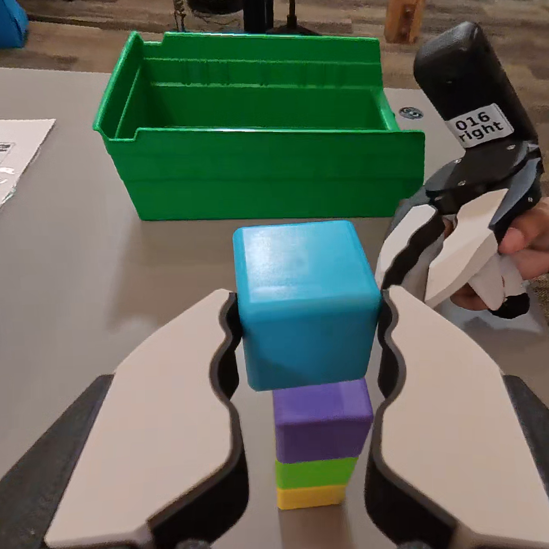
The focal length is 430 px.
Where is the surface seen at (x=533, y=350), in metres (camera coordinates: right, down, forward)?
(0.221, 0.065, 0.338)

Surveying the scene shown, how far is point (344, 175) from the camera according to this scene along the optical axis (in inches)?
16.37

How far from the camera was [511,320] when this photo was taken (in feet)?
1.185

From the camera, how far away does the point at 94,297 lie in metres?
0.388

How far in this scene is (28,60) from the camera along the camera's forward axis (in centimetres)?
245.4

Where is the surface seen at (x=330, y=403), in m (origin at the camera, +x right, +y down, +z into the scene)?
(0.024, 0.054, 0.171)

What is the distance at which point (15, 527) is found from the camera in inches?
2.47

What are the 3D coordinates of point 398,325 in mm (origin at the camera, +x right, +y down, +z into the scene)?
(32, 13, 105)

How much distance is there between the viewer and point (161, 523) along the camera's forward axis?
0.061 metres

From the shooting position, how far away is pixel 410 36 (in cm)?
271.5

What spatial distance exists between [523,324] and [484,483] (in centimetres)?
35.1

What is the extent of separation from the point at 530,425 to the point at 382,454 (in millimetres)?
29

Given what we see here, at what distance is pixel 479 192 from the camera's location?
0.927ft

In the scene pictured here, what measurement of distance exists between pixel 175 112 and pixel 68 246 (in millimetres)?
236

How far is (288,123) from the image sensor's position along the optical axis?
1.918ft
